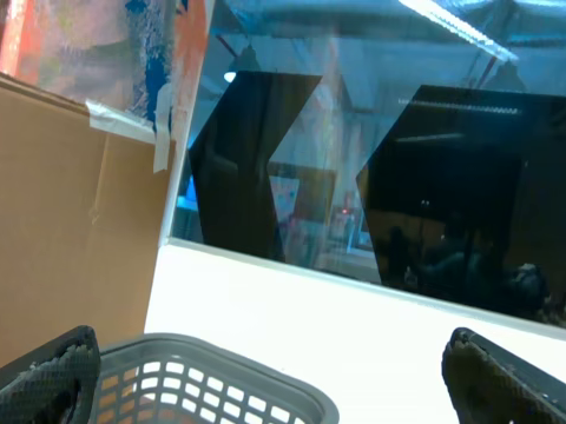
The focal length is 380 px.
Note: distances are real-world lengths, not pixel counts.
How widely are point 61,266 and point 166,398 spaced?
280 mm

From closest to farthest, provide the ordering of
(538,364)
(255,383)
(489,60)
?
1. (255,383)
2. (538,364)
3. (489,60)

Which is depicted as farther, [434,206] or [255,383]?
[434,206]

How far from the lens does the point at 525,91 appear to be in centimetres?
72.3

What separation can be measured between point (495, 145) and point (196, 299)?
697 millimetres

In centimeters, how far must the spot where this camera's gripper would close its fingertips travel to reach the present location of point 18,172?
57.2

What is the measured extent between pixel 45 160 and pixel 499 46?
821 mm

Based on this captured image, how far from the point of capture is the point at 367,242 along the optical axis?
2.609ft

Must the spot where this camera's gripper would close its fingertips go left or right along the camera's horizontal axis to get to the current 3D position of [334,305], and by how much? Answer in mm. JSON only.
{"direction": "right", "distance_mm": 108}

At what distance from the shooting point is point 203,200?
902 millimetres

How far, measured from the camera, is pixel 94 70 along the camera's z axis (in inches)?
24.54

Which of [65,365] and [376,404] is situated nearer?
[65,365]

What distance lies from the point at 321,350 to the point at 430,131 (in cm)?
49.2

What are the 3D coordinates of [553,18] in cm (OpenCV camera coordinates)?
(49.5, -35.6, 71.4)

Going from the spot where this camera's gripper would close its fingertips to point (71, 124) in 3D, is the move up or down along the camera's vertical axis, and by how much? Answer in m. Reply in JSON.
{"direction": "up", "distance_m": 0.173}

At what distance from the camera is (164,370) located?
1.825ft

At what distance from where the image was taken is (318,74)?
32.56 inches

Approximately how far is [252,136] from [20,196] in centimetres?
48.2

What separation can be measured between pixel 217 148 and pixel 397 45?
0.446 m

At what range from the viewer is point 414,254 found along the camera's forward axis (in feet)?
2.525

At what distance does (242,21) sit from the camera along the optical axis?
881mm

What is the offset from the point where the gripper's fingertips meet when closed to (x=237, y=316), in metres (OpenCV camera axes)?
(-0.096, 0.196, 0.744)

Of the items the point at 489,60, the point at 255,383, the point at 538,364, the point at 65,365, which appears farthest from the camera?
the point at 489,60

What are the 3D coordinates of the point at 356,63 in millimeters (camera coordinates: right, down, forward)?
(153, -311, 804)

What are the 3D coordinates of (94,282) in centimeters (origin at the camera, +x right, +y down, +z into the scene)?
(-35.4, 13.2, 70.4)

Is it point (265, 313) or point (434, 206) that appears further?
point (265, 313)

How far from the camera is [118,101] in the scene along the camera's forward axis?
2.250ft
